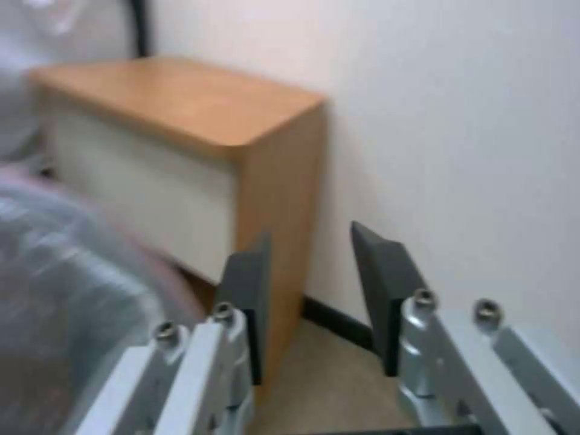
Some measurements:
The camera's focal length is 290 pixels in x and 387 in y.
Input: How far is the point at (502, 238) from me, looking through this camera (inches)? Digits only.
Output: 21.4
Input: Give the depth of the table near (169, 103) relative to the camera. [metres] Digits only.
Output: 0.419
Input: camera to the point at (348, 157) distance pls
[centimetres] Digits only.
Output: 62.8
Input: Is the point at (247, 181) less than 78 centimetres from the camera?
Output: Yes
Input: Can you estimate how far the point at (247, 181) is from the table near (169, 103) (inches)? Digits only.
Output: 6.5
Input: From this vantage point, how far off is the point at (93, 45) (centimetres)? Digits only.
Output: 60.3
